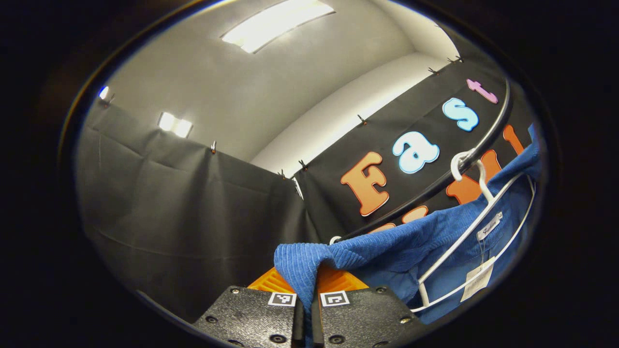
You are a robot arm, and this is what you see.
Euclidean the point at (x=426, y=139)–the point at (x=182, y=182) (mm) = 1113
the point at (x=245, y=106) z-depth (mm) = 1494
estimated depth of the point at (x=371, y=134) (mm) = 842
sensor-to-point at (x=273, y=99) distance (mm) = 1587
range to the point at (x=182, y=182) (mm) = 470
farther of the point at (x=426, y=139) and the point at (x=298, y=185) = point at (x=298, y=185)
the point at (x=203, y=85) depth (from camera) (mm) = 1008
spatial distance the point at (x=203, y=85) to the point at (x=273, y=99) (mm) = 846
